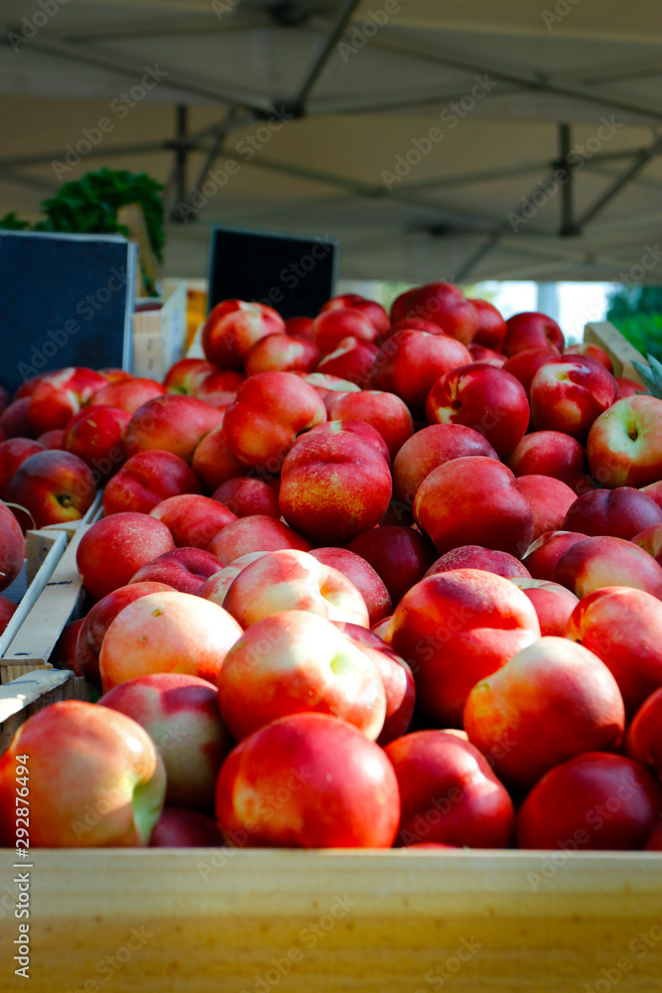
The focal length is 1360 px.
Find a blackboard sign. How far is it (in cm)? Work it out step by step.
Position in the image: (273, 270)
Endpoints: (210, 261), (334, 279)
Size in pixels = sqrt((334 - 210)^2 + (279 - 261)^2) = 125 px
True size ≈ 18.0 cm
Depth = focal length * true size / size in pixels = 1360 * 18.0 / 125 = 195.8 cm
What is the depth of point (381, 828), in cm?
94.4
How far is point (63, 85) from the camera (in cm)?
236.2
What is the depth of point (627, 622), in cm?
103.4
